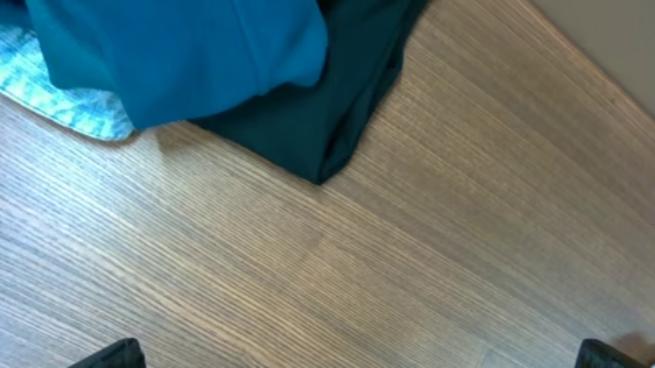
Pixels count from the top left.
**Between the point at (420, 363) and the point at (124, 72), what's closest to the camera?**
the point at (124, 72)

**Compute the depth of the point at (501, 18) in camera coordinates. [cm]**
38.2 centimeters

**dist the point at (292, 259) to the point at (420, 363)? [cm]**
12.5 centimeters

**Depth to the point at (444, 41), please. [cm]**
36.3 centimeters

